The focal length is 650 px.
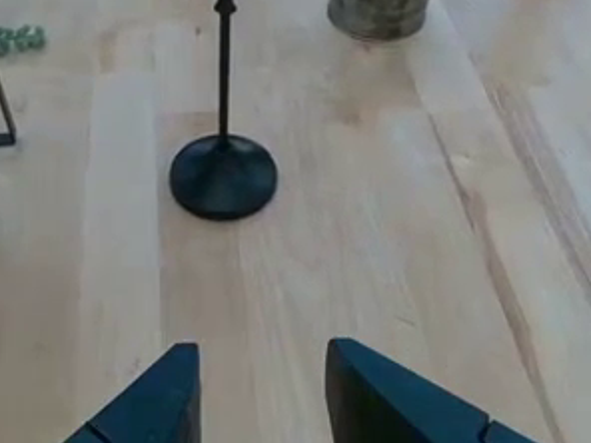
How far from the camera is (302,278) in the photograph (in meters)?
0.378

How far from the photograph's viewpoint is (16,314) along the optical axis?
0.344 meters

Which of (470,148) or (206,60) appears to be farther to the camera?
(206,60)

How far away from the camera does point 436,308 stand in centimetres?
37.3

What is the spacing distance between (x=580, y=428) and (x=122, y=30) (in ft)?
1.373

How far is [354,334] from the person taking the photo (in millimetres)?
358

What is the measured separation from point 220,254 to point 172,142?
0.100 meters

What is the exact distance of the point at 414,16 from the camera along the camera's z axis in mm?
522

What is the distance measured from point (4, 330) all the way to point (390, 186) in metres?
0.251

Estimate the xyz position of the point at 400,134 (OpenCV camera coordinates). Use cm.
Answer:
(6.9, -5.9, 46.0)

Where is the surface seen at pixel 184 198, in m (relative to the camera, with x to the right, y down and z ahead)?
(-0.070, -0.014, 0.399)

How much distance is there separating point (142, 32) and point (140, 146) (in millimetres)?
130

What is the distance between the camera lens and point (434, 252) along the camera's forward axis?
39.8 centimetres

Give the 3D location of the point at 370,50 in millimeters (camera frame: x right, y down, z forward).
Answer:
(55, -131, 517)

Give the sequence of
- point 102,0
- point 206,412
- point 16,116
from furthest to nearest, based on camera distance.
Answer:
point 102,0 > point 16,116 > point 206,412

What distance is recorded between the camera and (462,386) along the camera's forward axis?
13.56 inches

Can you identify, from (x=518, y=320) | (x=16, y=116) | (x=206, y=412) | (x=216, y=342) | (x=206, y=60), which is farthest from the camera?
(x=206, y=60)

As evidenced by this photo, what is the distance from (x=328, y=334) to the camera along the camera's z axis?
356 mm

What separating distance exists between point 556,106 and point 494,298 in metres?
0.178

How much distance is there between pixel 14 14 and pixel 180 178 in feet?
0.806

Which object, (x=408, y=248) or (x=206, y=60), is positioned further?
(x=206, y=60)

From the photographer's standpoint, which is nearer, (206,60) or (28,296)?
(28,296)

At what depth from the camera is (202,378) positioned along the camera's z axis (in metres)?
0.332
